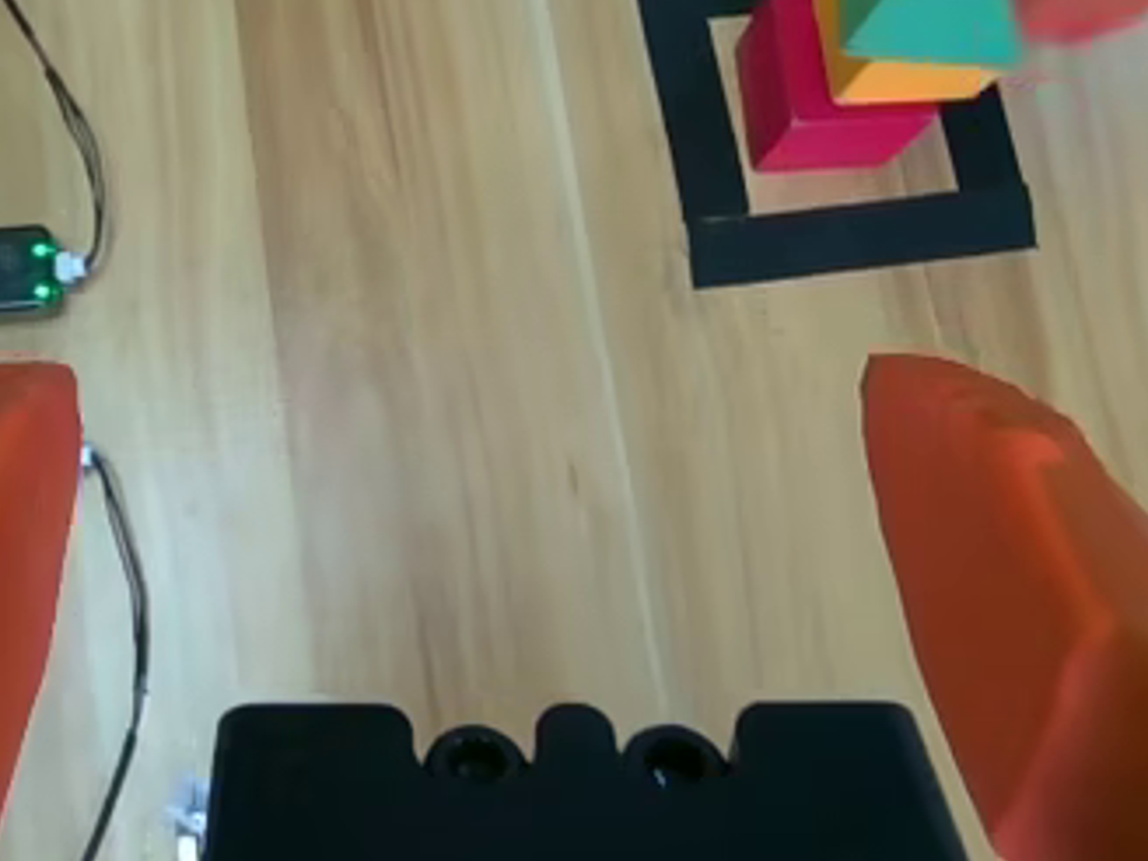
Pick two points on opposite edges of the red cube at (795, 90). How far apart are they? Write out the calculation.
Physical span: about 5.4 cm
Endpoints: (739, 39), (878, 167)
Span in the image = sqrt((878 - 739)^2 + (167 - 39)^2) = 189 px
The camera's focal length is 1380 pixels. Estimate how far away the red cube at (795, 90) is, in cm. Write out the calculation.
Distance = focal length * physical span / span in the image = 1380 * 5.4 / 189 = 39.4 cm
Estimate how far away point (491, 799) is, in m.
0.077
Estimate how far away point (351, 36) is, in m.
0.404
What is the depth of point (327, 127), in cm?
39.7
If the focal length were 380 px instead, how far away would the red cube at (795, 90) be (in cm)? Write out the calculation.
Distance = focal length * physical span / span in the image = 380 * 5.4 / 189 = 10.9 cm
